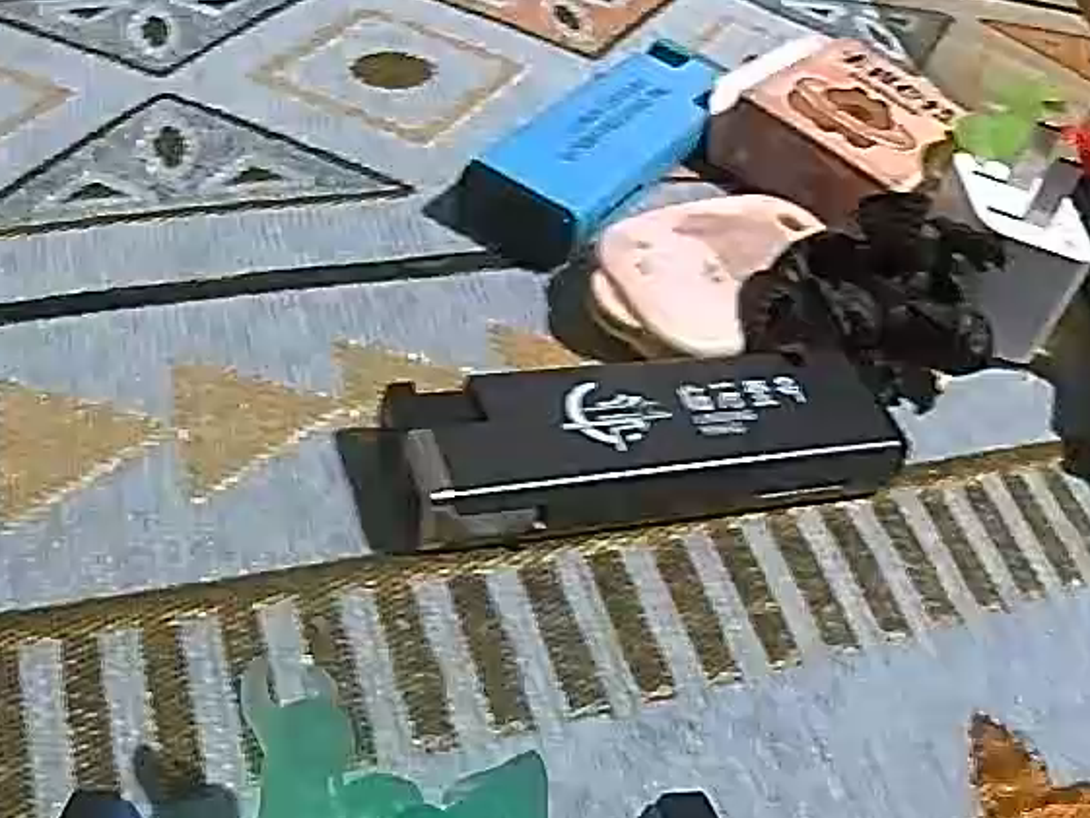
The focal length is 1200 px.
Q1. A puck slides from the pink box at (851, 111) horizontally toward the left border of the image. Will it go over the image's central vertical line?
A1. yes

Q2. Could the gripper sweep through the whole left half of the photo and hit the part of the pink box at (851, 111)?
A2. no

